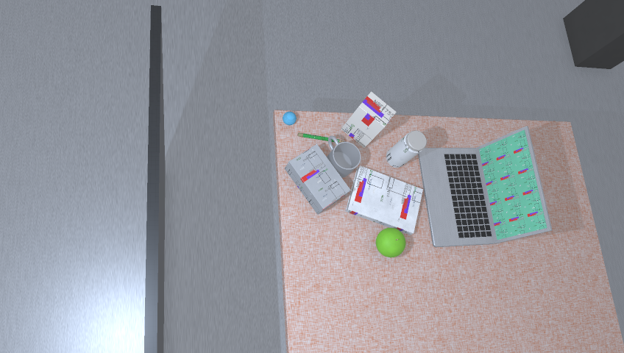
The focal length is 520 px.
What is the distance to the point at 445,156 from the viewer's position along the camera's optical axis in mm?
1595

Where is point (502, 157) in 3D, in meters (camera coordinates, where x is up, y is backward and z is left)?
(0.056, -1.546, -0.573)

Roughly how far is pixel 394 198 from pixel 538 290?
526 mm

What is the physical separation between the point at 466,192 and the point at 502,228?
14.7cm

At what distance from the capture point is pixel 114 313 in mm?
1791

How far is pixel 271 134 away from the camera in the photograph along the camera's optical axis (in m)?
2.148

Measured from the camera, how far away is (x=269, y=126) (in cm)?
215.7

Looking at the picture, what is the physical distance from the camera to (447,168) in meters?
1.584

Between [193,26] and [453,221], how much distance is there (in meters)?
1.388

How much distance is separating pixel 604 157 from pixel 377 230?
1.695 metres

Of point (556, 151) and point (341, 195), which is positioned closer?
point (341, 195)

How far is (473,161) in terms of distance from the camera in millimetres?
1616

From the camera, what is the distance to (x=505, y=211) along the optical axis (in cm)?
152.6

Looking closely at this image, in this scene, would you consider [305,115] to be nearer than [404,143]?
No

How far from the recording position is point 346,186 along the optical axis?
1.423m

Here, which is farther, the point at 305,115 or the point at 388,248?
the point at 305,115

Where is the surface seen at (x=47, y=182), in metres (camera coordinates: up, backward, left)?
(-0.020, -1.866, 0.957)
